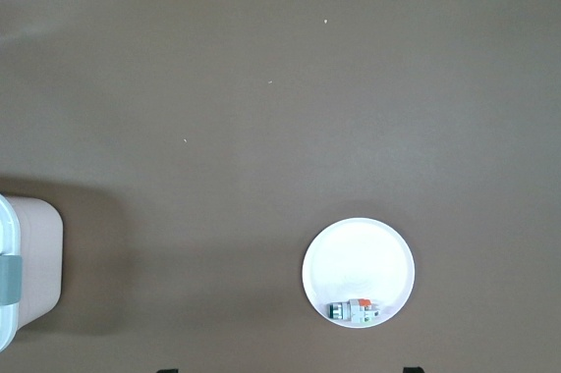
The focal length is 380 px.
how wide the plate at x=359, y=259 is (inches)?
The real-world width of the plate at x=359, y=259 is close to 7.3 inches.
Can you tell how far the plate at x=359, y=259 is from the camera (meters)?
The range from the camera to the plate at x=359, y=259 is 0.640 meters.
